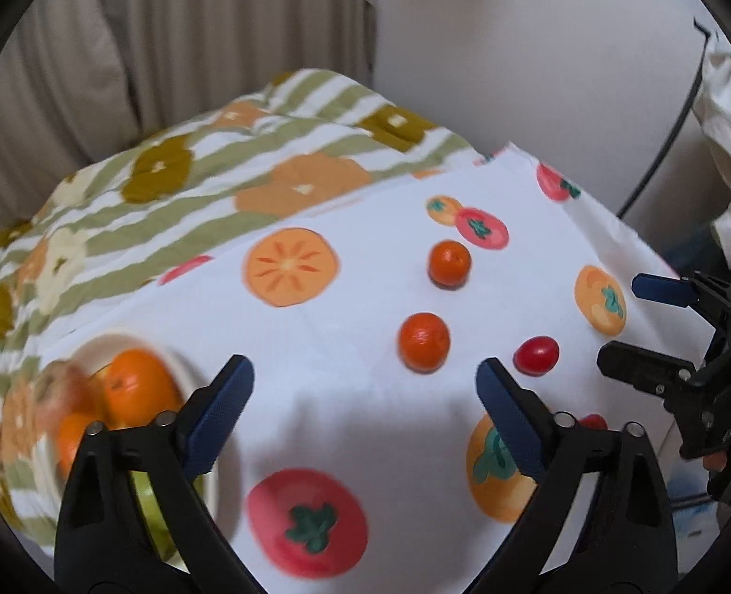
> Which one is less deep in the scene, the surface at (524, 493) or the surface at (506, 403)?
The surface at (506, 403).
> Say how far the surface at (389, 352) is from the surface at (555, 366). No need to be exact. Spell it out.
One hundred forty-three millimetres.
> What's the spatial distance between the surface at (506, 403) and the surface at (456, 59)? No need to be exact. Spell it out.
One thousand fifty-one millimetres.
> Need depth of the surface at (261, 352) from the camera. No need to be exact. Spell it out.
Two hundred four millimetres.
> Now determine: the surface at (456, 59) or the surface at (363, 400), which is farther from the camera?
The surface at (456, 59).
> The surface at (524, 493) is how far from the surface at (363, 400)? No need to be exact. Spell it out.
One hundred forty-one millimetres.
